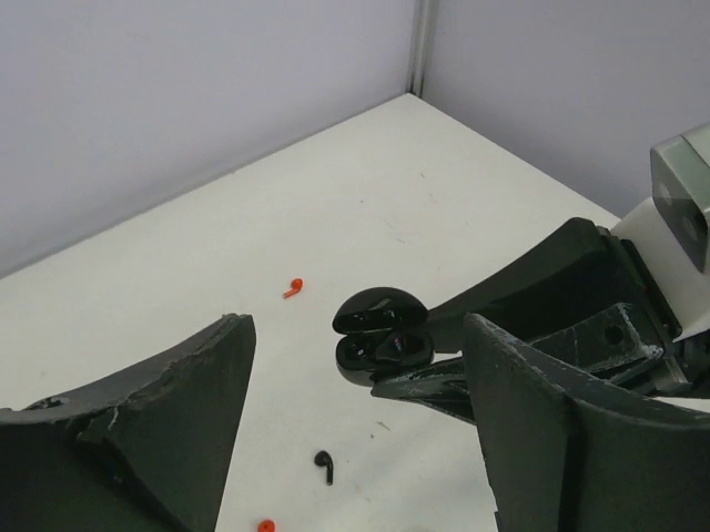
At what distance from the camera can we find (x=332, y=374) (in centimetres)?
49.4

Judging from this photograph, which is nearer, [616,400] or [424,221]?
[616,400]

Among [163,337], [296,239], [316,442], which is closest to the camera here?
[316,442]

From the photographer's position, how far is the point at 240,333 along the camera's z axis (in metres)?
0.14

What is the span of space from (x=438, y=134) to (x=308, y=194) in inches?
10.89

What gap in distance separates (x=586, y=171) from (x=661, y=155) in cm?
61.3

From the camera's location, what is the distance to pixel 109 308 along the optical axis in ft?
1.78

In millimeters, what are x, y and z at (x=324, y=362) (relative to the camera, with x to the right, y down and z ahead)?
(-36, 107, 502)

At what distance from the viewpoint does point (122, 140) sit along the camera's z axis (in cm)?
58.8

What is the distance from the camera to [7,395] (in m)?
0.47

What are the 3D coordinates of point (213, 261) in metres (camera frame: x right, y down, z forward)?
(-0.194, -0.013, 0.595)

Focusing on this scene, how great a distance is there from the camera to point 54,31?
0.47 meters

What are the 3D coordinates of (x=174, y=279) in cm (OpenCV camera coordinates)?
(-23.9, 1.3, 57.4)

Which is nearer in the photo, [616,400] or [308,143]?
[616,400]

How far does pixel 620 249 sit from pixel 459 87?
0.71 m

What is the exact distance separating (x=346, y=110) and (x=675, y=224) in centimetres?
72.9

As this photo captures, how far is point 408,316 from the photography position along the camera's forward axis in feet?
0.71

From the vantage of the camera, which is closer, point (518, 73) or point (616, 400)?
point (616, 400)

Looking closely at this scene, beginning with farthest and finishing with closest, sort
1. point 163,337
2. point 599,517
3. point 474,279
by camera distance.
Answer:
point 474,279 > point 163,337 > point 599,517

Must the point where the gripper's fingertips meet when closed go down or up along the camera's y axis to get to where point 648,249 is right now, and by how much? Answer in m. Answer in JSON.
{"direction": "up", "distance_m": 0.027}

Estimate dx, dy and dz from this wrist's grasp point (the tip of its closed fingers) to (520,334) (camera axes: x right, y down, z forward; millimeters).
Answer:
(85, 15, 75)

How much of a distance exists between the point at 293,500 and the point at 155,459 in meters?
0.38

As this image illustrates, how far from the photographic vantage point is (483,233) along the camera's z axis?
632 mm

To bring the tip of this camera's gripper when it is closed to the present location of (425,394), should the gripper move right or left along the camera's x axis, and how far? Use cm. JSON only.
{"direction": "right", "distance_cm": 3.5}

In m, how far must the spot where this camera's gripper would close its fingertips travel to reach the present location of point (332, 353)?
0.37

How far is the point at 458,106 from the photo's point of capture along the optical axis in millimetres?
841

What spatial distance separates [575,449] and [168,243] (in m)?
0.63
